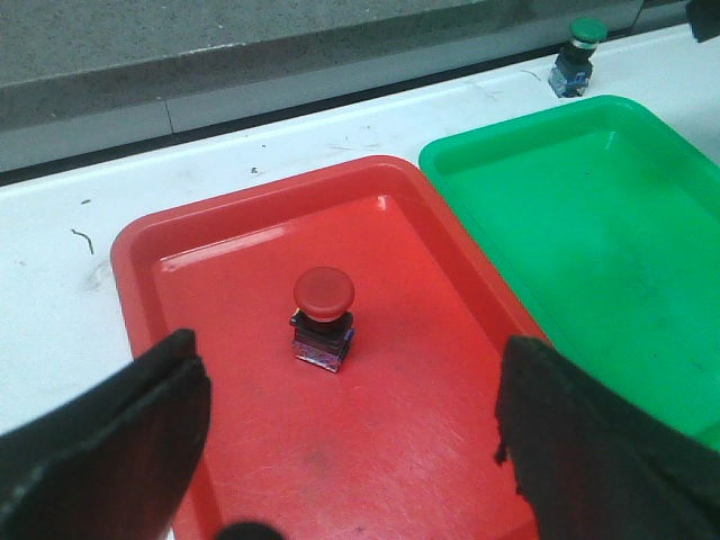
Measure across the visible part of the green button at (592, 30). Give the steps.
Real size ≈ 3.7 cm
Edges: (570, 30), (606, 30)
Apparent size = 606 - 570 = 36 px
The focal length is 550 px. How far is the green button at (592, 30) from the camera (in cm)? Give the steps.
Distance = focal length × real size / apparent size = 550 × 3.7 / 36 = 56.5 cm
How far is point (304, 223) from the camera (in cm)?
47.7
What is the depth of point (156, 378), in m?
0.088
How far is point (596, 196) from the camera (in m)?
0.518
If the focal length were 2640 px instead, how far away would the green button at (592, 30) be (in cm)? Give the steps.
Distance = focal length × real size / apparent size = 2640 × 3.7 / 36 = 271.3 cm
